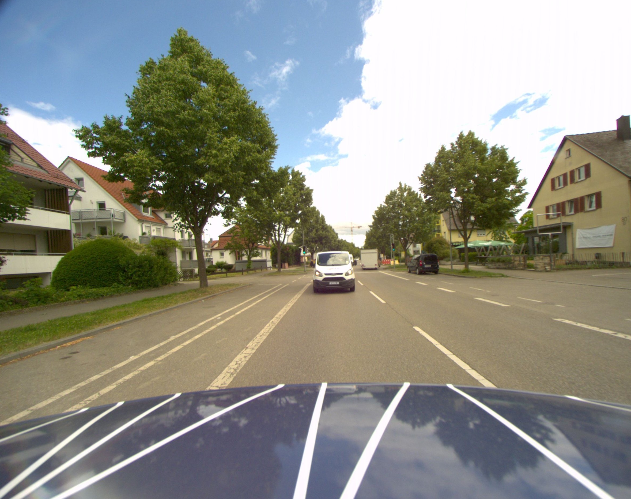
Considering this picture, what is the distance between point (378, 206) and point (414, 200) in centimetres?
508

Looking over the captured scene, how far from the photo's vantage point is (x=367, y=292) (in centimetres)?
1182

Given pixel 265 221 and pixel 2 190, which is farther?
pixel 265 221

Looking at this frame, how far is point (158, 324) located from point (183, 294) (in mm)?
5461

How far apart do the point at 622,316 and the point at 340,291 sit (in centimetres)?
933

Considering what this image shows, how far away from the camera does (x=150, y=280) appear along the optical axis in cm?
1297

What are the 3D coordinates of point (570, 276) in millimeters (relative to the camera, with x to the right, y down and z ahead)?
(15128, 1576, 13782)

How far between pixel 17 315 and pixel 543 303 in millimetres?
16773

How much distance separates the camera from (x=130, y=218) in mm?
26930

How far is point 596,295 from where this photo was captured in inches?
340

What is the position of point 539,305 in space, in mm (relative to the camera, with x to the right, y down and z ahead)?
(7180, 1799, 7412)

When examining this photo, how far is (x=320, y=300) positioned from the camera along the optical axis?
394 inches

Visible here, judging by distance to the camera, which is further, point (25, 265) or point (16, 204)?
point (25, 265)

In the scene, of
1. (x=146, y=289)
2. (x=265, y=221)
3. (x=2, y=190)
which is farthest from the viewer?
(x=265, y=221)

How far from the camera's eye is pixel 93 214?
25.5 m

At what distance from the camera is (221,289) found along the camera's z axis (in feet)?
46.4

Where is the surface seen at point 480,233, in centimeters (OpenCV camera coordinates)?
(3104, -298, 4459)

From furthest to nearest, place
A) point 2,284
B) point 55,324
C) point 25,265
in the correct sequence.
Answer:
point 25,265, point 2,284, point 55,324

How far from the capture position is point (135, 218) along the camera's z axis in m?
26.7

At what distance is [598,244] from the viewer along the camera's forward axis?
62.1ft

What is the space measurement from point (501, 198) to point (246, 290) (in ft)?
56.9

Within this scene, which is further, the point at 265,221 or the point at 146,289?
the point at 265,221

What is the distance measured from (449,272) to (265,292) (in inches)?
613
